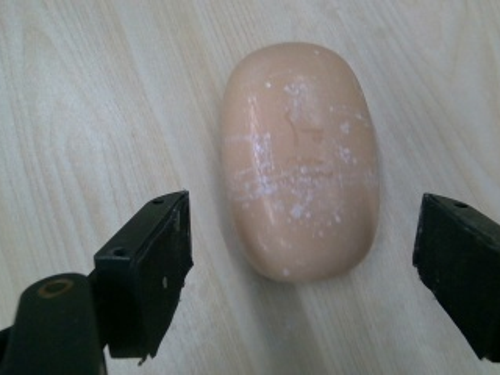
### narrower than 5.1 inches, the peach-coloured oval soap bar?
Yes

### How long is the peach-coloured oval soap bar, measured along its longest visible side?
Approx. 3.5 inches

### Find the depth of the peach-coloured oval soap bar.
Approx. 4.7 inches

